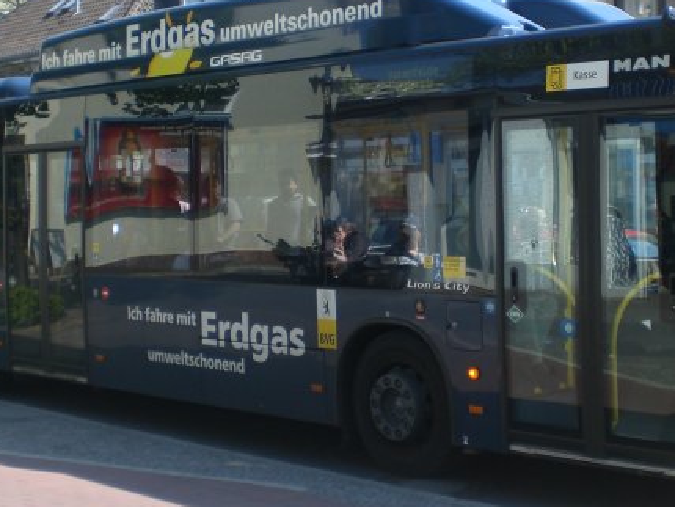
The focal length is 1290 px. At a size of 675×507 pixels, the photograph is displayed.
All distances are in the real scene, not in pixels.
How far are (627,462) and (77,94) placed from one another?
252 inches

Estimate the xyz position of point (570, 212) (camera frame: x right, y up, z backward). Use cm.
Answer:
(139, 24, -762)

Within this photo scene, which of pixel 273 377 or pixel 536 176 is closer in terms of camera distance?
pixel 536 176

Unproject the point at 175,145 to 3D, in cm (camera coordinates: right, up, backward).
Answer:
(-132, 88, -1046)

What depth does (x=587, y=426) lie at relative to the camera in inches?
297

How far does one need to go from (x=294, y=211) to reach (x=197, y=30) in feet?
6.56

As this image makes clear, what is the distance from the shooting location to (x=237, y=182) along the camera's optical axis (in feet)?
32.2

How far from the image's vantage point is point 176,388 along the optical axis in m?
10.6

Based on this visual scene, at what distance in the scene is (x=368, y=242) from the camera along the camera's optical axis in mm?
8823

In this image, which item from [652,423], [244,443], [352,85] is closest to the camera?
[652,423]

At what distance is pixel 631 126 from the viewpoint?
7323 mm

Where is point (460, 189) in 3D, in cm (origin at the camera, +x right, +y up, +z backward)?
(79, 41, -821)

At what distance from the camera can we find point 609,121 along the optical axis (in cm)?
743

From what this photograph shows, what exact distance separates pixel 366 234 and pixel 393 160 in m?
0.55

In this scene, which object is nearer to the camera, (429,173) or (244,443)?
(429,173)

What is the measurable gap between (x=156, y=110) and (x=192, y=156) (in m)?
0.71

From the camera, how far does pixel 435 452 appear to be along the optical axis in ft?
28.3

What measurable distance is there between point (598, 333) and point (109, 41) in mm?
5726

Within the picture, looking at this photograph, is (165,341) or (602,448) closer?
(602,448)

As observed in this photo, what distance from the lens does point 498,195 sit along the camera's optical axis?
8.00m

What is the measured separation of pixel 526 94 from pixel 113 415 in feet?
19.2

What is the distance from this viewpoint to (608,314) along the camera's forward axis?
293 inches

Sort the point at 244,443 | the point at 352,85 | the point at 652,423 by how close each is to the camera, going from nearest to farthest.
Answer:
the point at 652,423 < the point at 352,85 < the point at 244,443
